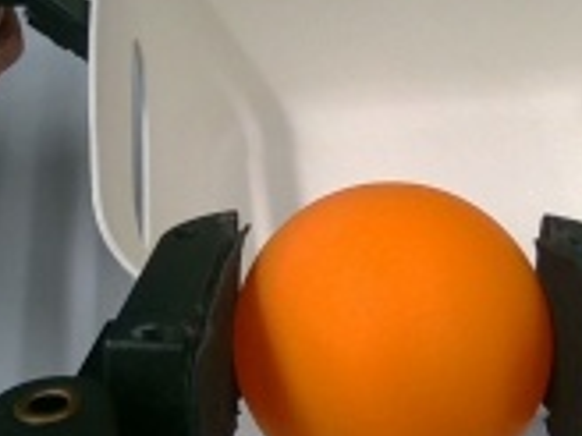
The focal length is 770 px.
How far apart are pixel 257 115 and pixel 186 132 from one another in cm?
6.0

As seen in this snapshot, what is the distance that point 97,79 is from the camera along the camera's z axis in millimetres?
215

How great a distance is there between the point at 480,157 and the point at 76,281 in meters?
0.20

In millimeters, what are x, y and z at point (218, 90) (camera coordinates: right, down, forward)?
(-33, -59, 357)

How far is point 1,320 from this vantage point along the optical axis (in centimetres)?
34.1

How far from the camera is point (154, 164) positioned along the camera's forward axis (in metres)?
0.28

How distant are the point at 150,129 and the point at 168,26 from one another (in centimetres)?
4.8

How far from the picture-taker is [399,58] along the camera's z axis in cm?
36.8

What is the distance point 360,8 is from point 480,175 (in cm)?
10.0

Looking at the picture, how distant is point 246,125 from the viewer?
37.8 cm

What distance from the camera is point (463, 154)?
1.243 ft

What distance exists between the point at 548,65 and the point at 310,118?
122 millimetres

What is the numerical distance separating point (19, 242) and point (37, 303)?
3.3 centimetres

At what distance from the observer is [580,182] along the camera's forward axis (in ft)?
1.21

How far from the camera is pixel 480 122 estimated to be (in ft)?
1.27

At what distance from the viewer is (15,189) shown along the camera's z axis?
1.234ft

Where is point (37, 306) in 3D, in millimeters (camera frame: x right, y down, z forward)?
(-112, 39, 345)

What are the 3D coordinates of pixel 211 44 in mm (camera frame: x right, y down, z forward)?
(-35, -76, 339)
